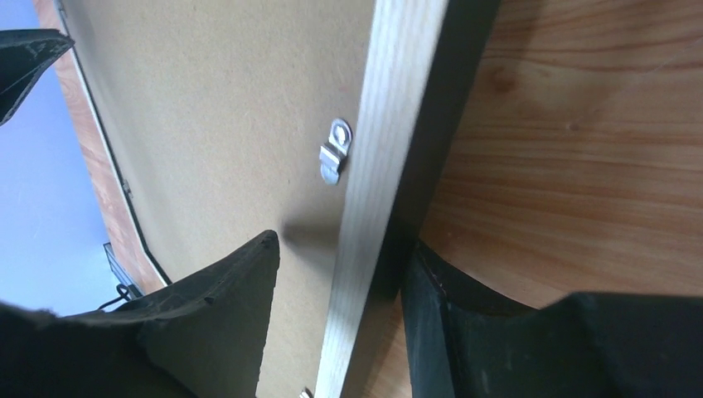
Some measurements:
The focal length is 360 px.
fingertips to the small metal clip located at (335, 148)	1.5 inches.
